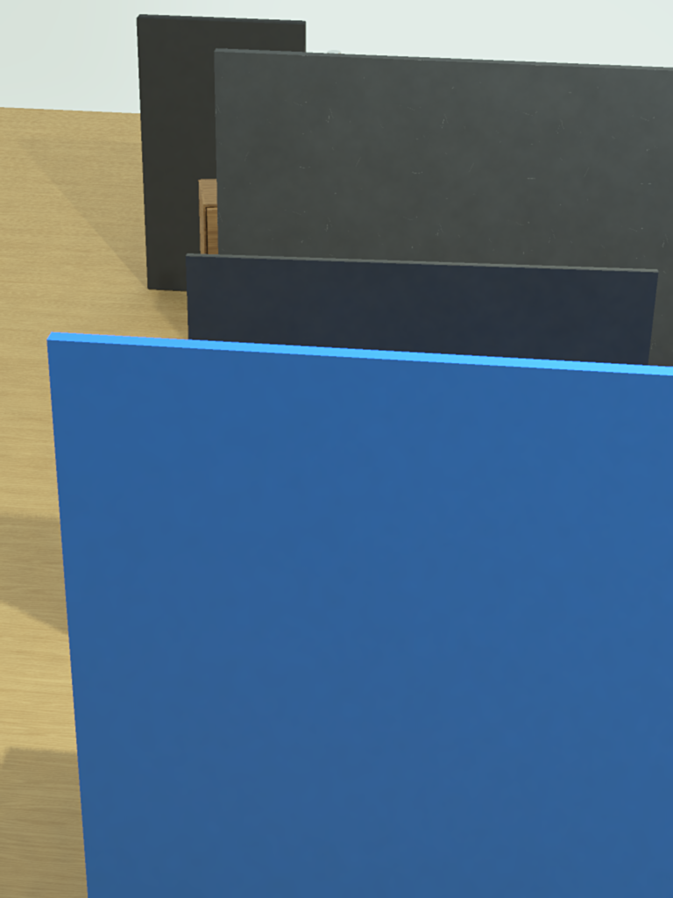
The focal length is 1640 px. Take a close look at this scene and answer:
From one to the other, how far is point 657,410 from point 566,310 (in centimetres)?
43.1

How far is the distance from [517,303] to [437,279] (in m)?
0.107

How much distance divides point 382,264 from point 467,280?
10.9 centimetres

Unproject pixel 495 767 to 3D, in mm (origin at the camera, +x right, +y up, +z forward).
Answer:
(185, -371, 1913)

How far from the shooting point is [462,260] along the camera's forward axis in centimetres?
273.1

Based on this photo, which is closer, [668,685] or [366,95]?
[668,685]

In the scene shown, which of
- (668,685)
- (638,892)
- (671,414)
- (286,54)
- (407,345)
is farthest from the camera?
(286,54)

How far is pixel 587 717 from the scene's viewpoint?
1.867 meters

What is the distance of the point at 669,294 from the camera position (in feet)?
8.929

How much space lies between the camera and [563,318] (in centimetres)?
209.3

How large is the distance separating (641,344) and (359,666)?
577mm

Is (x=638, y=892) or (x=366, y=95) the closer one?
(x=638, y=892)

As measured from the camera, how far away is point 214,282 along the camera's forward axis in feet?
6.876

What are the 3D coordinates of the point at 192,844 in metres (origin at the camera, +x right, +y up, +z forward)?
(-0.177, -0.485, 2.016)

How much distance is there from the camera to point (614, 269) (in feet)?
6.756

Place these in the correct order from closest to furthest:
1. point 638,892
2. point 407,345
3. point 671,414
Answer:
point 671,414, point 638,892, point 407,345

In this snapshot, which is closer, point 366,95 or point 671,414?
point 671,414

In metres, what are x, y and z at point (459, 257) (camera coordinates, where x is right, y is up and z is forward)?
(0.205, 0.318, 2.730)

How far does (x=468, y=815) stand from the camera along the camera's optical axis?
1.950 meters

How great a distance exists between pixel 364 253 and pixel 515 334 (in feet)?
2.253

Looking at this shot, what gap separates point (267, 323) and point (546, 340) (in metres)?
0.359

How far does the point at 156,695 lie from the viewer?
1.916 m

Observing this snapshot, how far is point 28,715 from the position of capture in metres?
3.211
